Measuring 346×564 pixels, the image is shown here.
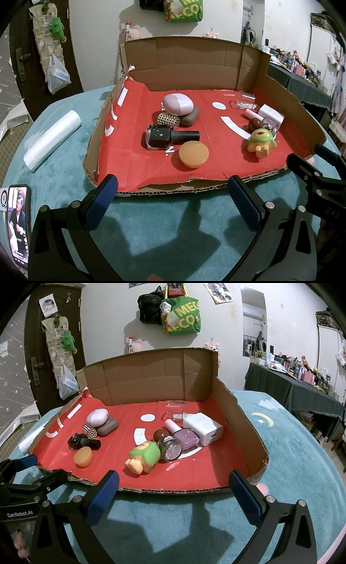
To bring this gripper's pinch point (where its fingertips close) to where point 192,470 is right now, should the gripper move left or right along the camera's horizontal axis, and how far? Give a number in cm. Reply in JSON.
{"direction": "right", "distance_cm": 2.4}

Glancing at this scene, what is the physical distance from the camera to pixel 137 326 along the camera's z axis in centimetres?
93.8

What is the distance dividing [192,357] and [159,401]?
0.140 meters

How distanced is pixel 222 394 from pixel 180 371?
128 mm

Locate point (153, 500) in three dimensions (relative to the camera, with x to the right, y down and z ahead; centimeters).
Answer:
(-2.4, 8.1, 14.4)

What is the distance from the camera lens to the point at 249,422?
0.433 ft

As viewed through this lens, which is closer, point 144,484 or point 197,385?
point 144,484

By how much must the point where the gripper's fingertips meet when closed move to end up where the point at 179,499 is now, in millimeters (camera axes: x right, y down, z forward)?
(6, 42, 14)

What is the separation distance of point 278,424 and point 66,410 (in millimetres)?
512

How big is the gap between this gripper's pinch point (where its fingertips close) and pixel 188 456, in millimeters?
69

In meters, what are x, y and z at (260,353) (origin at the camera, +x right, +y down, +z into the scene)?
(0.883, -0.808, 0.943)

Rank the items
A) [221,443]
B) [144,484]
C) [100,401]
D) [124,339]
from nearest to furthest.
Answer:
[144,484]
[221,443]
[100,401]
[124,339]

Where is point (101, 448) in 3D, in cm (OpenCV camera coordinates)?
(-13.0, 2.8, 21.2)

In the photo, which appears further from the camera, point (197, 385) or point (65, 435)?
point (197, 385)

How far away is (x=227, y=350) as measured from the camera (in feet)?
3.405

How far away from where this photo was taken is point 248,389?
120.7 cm

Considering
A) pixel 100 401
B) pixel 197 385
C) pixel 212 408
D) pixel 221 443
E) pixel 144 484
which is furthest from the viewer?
pixel 100 401

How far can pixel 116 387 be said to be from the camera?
320mm

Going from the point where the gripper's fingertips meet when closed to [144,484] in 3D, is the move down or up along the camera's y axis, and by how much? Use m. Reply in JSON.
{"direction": "down", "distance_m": 0.029}

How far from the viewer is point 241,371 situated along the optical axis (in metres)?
1.155

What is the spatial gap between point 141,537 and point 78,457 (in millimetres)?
156

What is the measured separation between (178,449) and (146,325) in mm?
1312

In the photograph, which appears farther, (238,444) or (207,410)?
(207,410)

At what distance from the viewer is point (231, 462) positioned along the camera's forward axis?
0.540ft

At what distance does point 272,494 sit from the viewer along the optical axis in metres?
0.127

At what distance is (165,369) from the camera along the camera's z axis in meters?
0.291

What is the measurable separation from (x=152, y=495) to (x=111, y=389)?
0.986 feet
